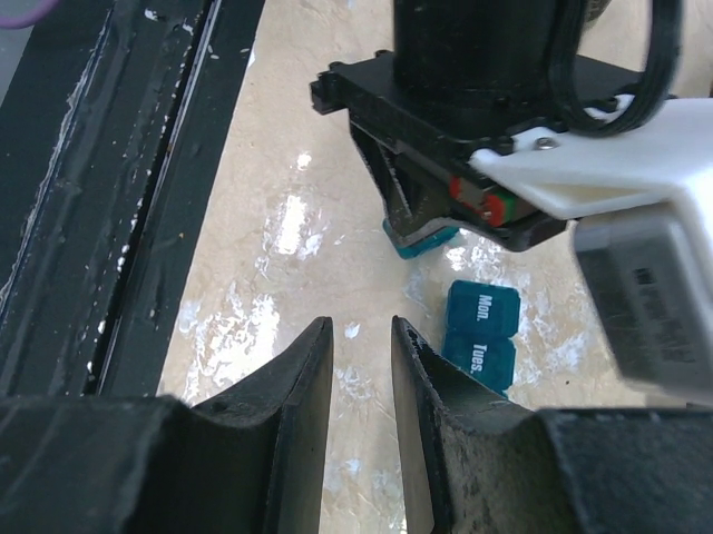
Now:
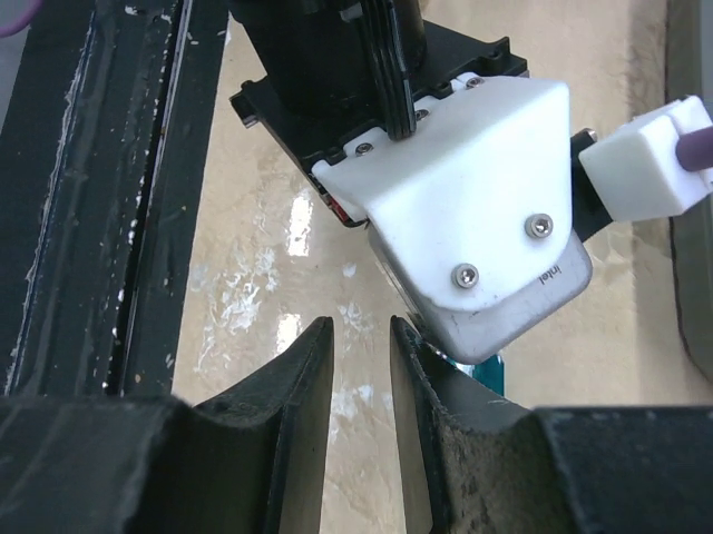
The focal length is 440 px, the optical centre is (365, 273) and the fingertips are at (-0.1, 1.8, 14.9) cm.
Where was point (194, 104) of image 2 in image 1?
[206, 123]
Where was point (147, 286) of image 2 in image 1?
[131, 315]
